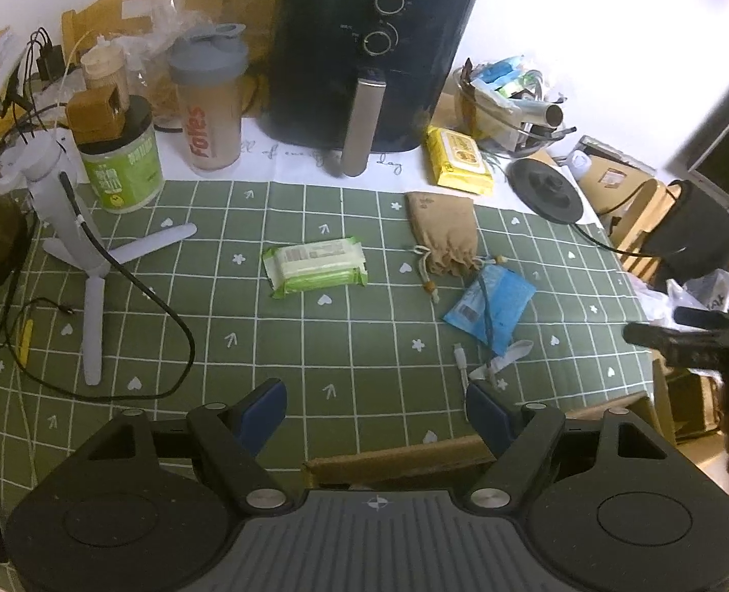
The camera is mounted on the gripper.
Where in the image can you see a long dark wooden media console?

No long dark wooden media console in view.

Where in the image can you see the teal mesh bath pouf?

No teal mesh bath pouf visible.

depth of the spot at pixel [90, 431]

Approximately 10.9 in.

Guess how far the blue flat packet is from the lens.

Approximately 16.9 in.

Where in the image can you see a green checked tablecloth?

[278, 347]

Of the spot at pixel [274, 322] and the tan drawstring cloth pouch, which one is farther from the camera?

The tan drawstring cloth pouch.

